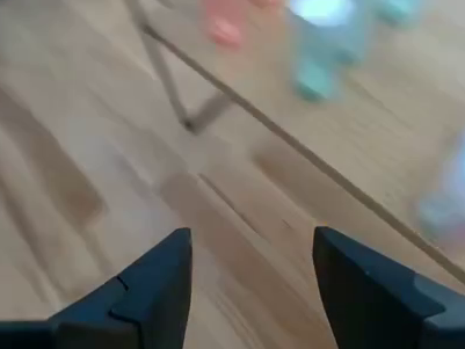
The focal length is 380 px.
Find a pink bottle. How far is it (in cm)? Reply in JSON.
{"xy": [227, 22], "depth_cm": 26.8}
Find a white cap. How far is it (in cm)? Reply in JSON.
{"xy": [320, 4], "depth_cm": 17.6}
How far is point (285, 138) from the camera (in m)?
0.23
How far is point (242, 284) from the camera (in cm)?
32.6
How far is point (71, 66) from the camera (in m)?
0.48
